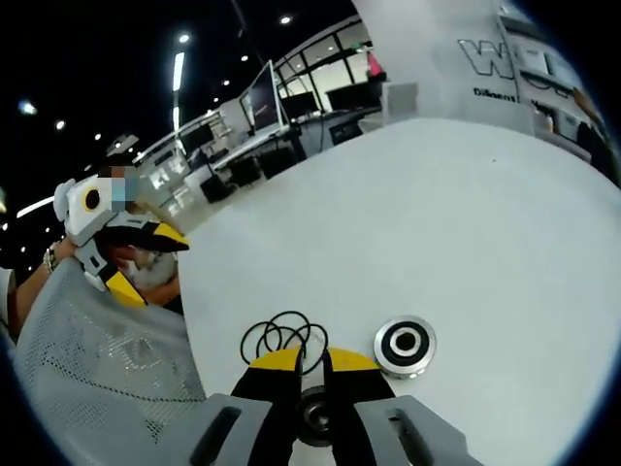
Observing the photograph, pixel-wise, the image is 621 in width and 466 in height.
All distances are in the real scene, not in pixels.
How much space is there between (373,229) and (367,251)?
38 millimetres

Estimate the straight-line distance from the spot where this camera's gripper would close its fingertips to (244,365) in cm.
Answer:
8.0

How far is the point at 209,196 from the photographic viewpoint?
3.13m

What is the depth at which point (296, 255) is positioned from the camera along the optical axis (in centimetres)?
24.3

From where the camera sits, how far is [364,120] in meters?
1.44

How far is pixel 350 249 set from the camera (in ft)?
0.72

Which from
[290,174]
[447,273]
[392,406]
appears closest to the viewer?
[392,406]

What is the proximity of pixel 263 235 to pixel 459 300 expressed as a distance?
268 millimetres

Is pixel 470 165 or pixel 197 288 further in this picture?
pixel 470 165

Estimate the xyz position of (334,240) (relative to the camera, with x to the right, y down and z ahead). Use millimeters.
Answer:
(25, -7, 244)

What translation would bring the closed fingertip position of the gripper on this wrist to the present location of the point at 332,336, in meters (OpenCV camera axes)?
(0.011, 0.009, 0.025)

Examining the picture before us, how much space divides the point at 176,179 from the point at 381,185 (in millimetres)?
4997

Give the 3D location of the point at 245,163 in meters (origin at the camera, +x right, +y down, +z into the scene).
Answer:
(-1.125, -1.361, 3.045)

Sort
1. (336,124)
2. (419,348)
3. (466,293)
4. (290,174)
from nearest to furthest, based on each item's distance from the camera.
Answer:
(419,348) → (466,293) → (290,174) → (336,124)

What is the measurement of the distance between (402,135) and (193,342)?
2.399 feet

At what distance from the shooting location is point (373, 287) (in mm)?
174

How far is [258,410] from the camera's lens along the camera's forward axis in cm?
5.0

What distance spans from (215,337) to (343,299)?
0.445ft

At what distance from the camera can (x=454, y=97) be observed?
1.16m

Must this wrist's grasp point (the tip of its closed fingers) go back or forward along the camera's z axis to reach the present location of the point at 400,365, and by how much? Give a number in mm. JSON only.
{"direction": "back", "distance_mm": 26}

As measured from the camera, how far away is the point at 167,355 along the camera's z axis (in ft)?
0.52

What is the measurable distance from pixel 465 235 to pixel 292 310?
0.20m

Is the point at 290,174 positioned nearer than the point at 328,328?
No

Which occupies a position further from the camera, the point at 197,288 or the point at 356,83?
the point at 356,83

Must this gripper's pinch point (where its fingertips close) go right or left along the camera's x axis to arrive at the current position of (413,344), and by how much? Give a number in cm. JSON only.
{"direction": "right", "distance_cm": 5.8}

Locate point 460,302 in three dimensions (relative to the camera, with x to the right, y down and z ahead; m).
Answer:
(0.118, 0.045, 0.130)

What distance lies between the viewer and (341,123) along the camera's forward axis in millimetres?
1793
